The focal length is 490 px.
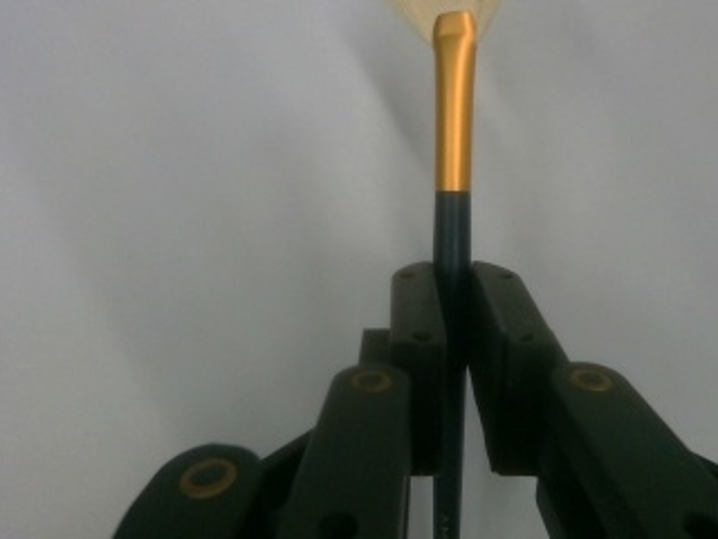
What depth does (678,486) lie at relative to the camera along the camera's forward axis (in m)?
0.043

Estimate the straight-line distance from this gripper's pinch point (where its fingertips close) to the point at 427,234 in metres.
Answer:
0.027

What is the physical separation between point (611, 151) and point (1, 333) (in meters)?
0.178

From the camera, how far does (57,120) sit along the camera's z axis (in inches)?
5.82

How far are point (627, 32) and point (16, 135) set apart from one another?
0.577ft

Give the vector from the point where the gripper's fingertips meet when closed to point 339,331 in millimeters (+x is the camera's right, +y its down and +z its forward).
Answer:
(-25, 10, 24)

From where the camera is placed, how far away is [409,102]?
0.136m

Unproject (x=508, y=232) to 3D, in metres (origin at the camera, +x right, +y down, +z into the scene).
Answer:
(0.041, -0.010, 0.130)

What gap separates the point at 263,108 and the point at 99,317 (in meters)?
0.075

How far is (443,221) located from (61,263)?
115 millimetres

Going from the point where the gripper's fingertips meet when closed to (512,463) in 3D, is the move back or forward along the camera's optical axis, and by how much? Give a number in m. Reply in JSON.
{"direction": "back", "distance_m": 0.040}

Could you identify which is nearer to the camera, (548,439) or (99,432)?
(548,439)

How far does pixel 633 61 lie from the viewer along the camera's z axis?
0.128 meters

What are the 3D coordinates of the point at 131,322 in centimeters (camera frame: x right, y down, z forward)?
(-6.3, 1.5, 14.3)

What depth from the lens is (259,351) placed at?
0.138m

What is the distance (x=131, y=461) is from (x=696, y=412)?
155 mm

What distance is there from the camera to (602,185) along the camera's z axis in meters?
0.128

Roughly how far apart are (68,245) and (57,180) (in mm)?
19

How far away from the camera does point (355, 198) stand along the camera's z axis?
5.37 inches

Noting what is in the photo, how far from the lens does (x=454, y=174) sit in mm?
85

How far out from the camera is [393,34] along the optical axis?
0.449 ft

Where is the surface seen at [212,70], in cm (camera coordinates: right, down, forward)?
(-4.1, -5.7, 14.3)

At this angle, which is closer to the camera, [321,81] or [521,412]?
[521,412]

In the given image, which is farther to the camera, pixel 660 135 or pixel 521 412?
pixel 660 135

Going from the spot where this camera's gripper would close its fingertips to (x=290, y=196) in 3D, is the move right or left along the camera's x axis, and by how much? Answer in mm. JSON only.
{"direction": "left", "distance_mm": 38}
